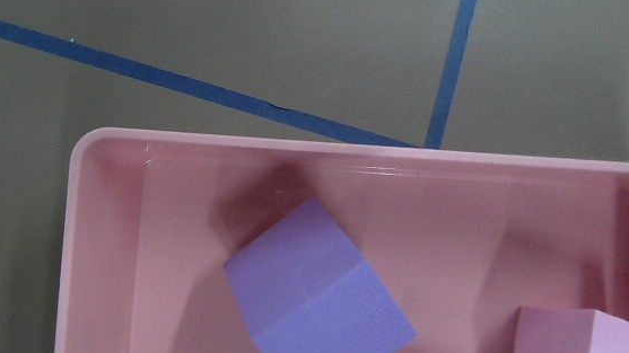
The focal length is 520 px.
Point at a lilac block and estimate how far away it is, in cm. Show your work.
Position in the image: (321, 314)
Edge pixels: (258, 345), (367, 263)
Apparent size = sqrt((367 - 258)^2 + (345 - 263)^2) = 136 px
Real size ≈ 6.2 cm
Distance = focal length * real size / apparent size = 520 * 6.2 / 136 = 23.7 cm
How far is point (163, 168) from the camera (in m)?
0.306
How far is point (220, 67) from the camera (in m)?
0.315
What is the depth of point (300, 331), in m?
0.237
